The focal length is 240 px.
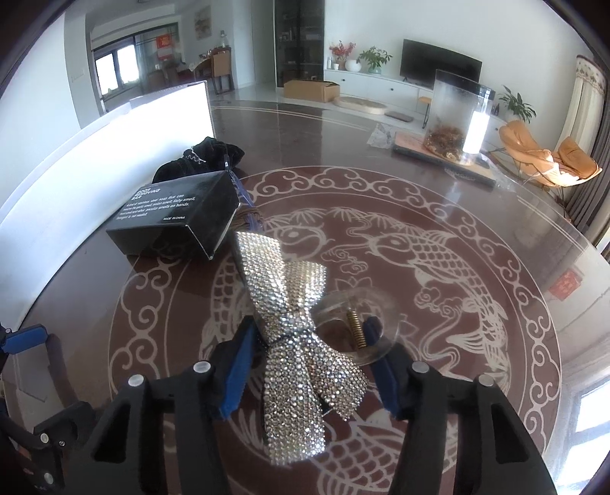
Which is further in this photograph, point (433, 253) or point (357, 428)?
point (433, 253)

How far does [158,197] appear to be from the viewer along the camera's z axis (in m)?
0.146

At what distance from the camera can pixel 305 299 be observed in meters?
0.109

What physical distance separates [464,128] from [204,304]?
1.112 ft

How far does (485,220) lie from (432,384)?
212 millimetres

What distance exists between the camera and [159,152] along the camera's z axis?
0.220 meters

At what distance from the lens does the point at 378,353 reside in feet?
0.297

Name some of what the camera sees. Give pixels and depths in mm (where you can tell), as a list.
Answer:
- black soap box (179, 217): 123 mm
- black velvet pouch (206, 156): 204 mm
- clear canister (458, 114)
- rhinestone bow hair clip (290, 305): 106 mm
- tall white box wall (114, 152)

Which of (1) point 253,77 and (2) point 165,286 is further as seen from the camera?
(1) point 253,77

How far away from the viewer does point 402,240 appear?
0.172m

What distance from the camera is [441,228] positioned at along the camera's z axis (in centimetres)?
18.2

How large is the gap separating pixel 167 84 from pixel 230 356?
17.459 ft

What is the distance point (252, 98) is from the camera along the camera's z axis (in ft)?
8.394

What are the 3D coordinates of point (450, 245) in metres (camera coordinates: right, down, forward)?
(0.118, -0.014, 0.171)

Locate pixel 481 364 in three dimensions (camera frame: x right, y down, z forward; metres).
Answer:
(0.109, 0.065, 0.108)

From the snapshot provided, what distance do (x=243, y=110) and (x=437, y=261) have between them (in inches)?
19.00

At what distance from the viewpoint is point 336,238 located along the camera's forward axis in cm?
17.3

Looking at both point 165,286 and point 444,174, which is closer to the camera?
point 165,286
